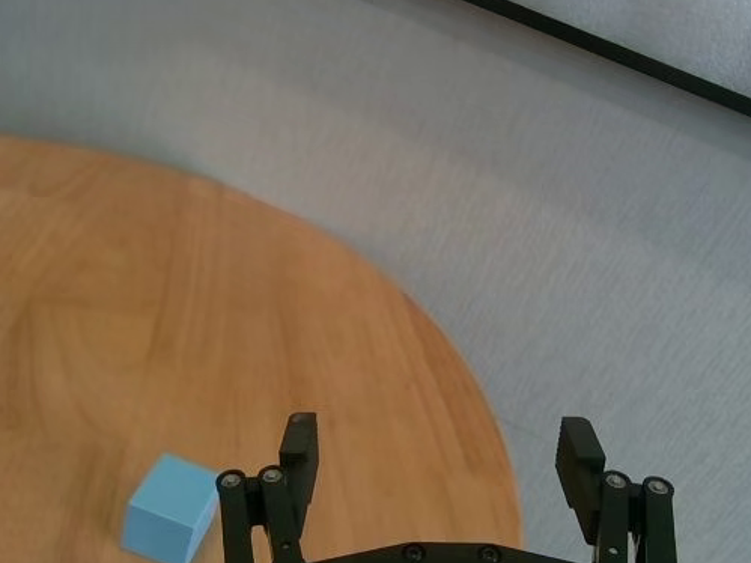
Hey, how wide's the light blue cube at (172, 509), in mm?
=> 34
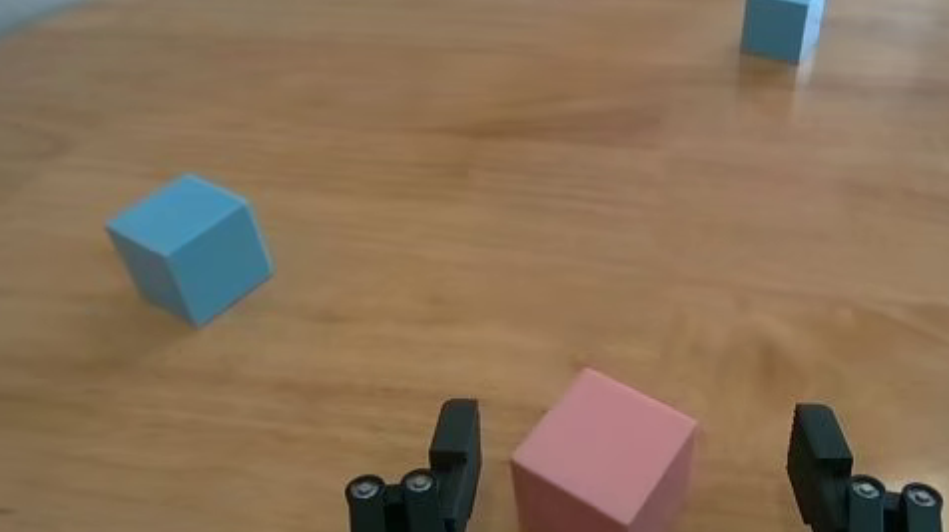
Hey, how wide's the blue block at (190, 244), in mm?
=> 41
